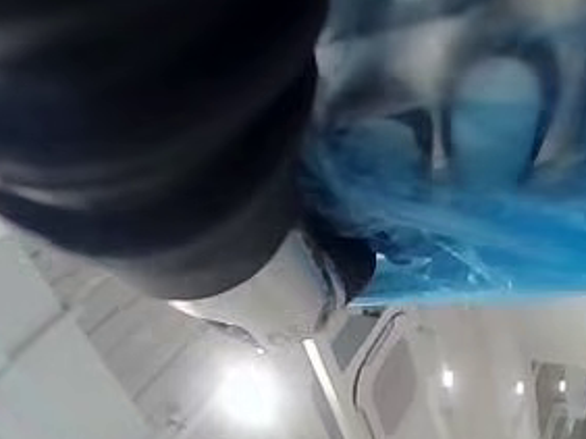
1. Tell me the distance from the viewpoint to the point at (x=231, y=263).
0.081 m
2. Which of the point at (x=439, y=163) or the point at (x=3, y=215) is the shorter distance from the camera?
the point at (x=3, y=215)
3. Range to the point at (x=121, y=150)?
0.059 m
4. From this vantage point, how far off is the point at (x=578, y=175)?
0.085 m
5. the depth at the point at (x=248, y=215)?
0.074 m
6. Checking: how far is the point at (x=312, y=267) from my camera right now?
0.098 m
